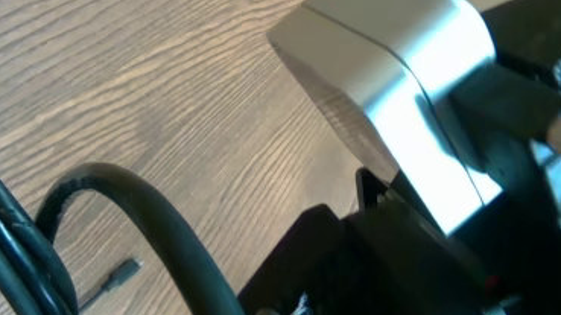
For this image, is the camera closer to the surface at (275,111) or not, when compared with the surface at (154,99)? no
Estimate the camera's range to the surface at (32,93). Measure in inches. 14.4
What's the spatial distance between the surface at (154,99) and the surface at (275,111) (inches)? 8.6
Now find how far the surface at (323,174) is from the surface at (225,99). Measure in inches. 9.5
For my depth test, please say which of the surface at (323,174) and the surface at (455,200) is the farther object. surface at (323,174)
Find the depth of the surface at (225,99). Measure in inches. 22.3
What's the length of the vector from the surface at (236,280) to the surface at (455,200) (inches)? 18.6
